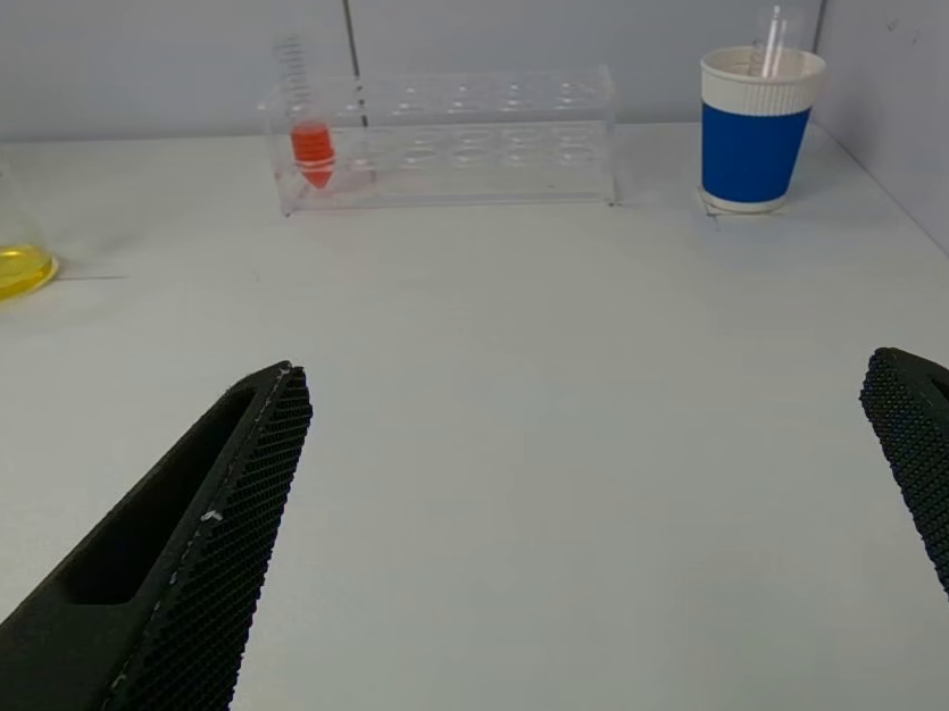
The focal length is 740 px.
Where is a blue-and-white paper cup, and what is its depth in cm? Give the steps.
Position in the image: (754, 108)
Edges: (763, 77), (763, 211)
Size in the image = 211 − 77 = 134 px
Real size ≈ 8.7 cm
Depth = focal length × real size ÷ size in the image = 740 × 8.7 ÷ 134 = 48.0 cm
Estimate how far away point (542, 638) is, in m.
0.246
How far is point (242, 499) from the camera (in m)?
0.099
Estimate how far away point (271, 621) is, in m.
0.255
